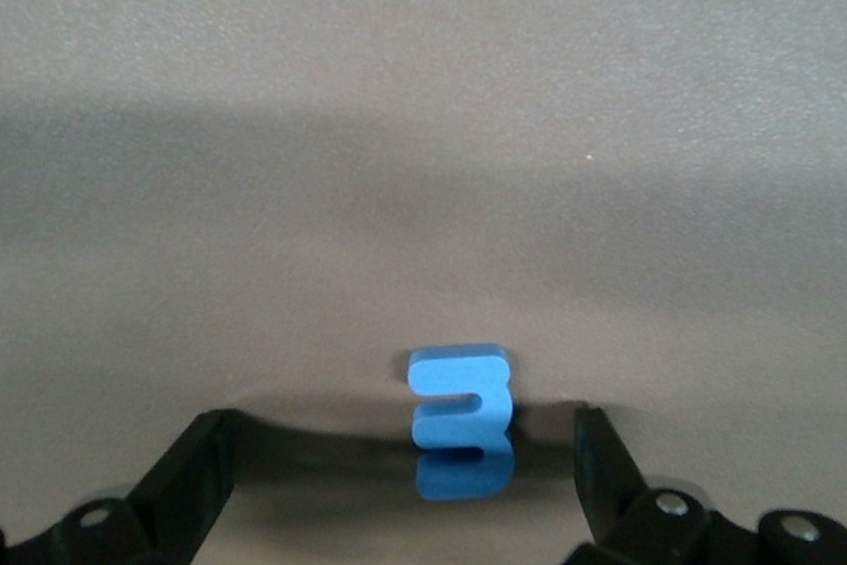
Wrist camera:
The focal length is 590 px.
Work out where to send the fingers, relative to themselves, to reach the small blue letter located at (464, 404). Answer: Approximately 1.6 cm right, 1.3 cm up and 1.9 cm back.
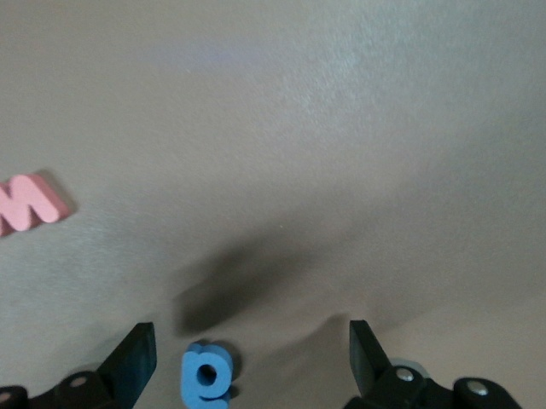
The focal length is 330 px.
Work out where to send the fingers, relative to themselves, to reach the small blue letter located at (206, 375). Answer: Approximately 2.3 cm left, 2.4 cm down and 0.4 cm back.
